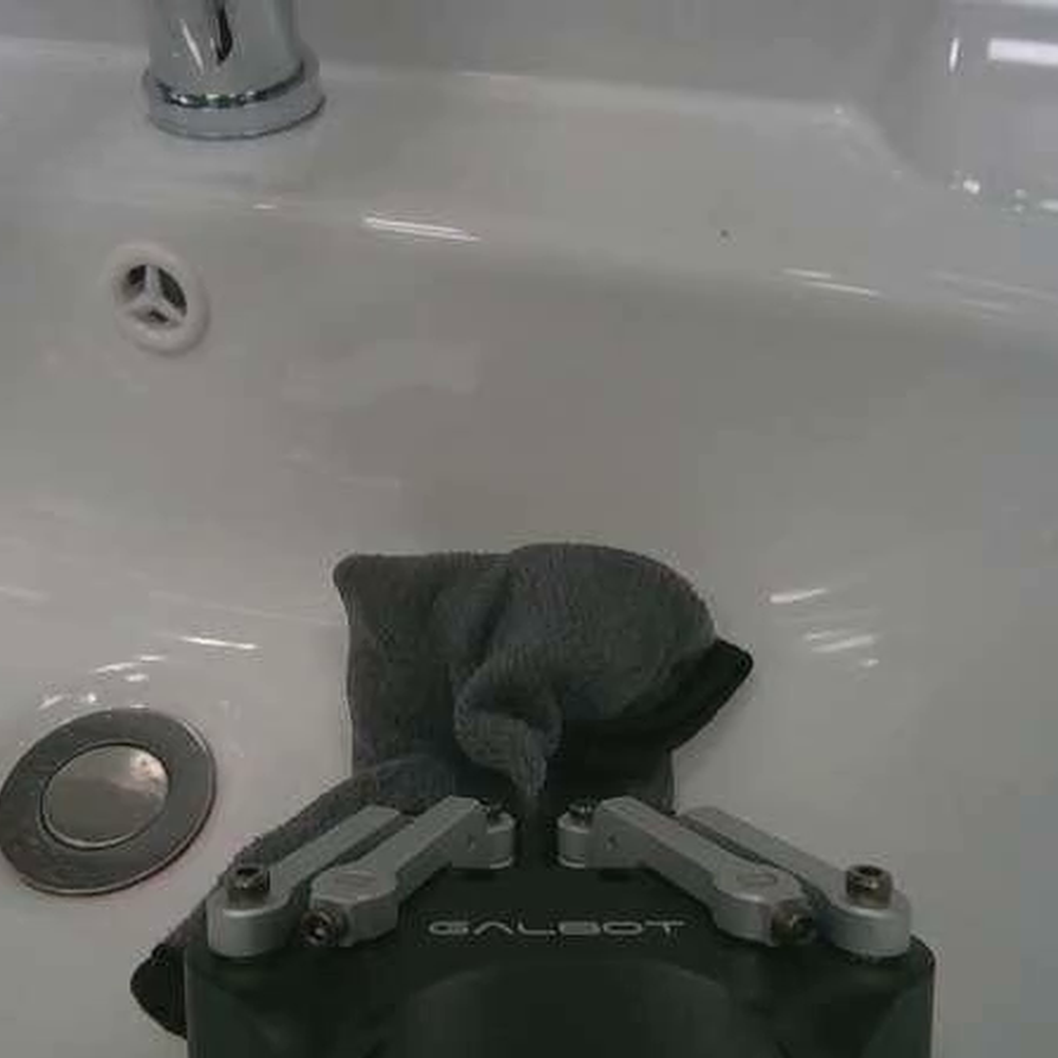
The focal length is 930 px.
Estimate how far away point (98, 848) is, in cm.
24.3
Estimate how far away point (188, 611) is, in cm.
28.1
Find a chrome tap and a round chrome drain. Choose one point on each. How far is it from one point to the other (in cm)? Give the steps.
Chrome tap: at (230, 60), depth ≈ 24.4 cm
Round chrome drain: at (107, 798), depth ≈ 25.2 cm
Difference in the image plane ≈ 20.2 cm
Depth difference = 25.2 - 24.4 = 0.8 cm
Distance = sqrt(difference in the image plane^2 + depth difference^2) = sqrt(20.2^2 + 0.8^2) = 20.2 cm
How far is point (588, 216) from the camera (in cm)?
22.6
